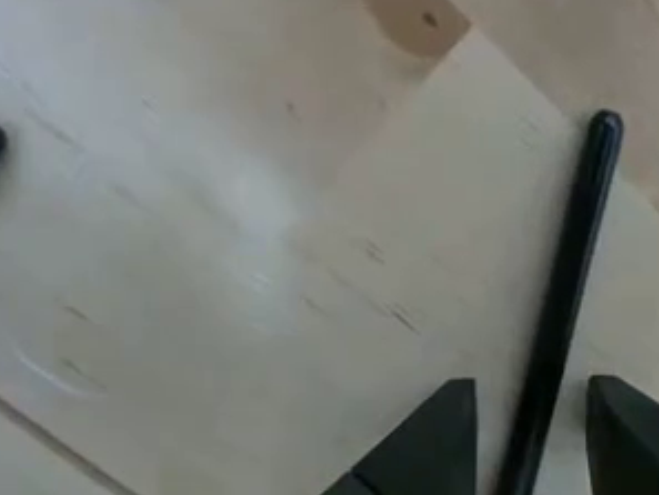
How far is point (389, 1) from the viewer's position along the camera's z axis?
0.340 ft

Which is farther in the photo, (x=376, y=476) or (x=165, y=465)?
(x=165, y=465)

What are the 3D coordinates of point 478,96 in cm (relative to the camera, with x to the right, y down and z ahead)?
(2.2, -2.2, 10.4)

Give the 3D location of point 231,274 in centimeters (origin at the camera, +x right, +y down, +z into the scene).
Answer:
(-1.4, 0.4, 11.2)

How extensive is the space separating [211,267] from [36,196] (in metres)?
0.026

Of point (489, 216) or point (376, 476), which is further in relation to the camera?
point (489, 216)

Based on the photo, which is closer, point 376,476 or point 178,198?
point 376,476

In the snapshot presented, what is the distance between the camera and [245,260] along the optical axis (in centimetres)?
11.1

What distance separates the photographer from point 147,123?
110mm

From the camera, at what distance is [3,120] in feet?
0.370

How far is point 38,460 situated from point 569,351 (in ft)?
0.277

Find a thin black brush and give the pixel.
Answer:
(573, 254)

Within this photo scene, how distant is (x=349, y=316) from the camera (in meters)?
0.110

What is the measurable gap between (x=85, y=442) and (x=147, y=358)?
0.017 metres

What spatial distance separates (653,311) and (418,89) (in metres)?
0.049

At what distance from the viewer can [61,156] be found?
0.112 m

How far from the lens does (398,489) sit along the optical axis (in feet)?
0.231

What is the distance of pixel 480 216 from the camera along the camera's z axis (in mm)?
106
